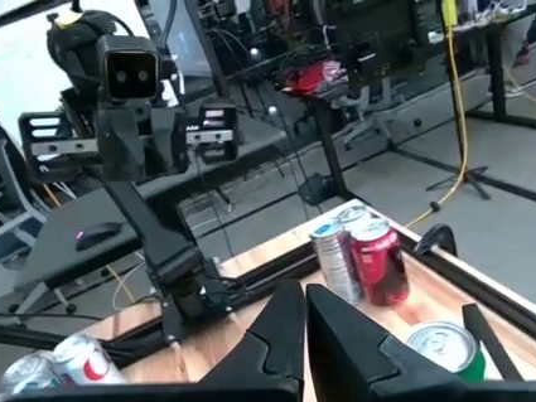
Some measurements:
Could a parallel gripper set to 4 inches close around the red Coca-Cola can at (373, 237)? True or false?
True

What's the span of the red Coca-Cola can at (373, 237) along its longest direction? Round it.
It comes to about 5 inches.

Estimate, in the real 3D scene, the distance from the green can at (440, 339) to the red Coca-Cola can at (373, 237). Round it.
The distance is about 10 inches.

